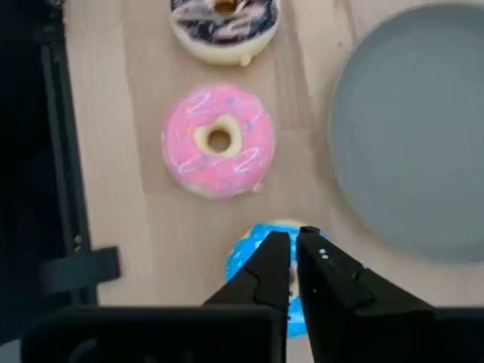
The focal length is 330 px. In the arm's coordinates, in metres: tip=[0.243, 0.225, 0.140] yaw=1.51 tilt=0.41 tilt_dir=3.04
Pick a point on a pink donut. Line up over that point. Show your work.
Pink donut: at (218, 139)
Where the gripper would land: (271, 215)
Offset right in the picture ~ -0.041 m
Offset up in the picture ~ 0.059 m
Picture right, in the arm's axes = (cos(yaw), sin(yaw)) = (cos(1.51), sin(1.51)) = (0.061, 0.998)
Picture up, in the arm's axes = (-sin(yaw), cos(yaw)) = (-0.998, 0.061)
Move = offset right * picture right + offset up * picture up = -0.041 * (0.061, 0.998) + 0.059 * (-0.998, 0.061) = (-0.061, -0.037) m
New position = tip + move = (0.243, 0.225) + (-0.061, -0.037) = (0.182, 0.188) m
Length of the move = sqrt((-0.061)**2 + (-0.037)**2) = 0.071 m
Lined up to begin with (within 0.02 m)? 0.071 >= 0.02, so no
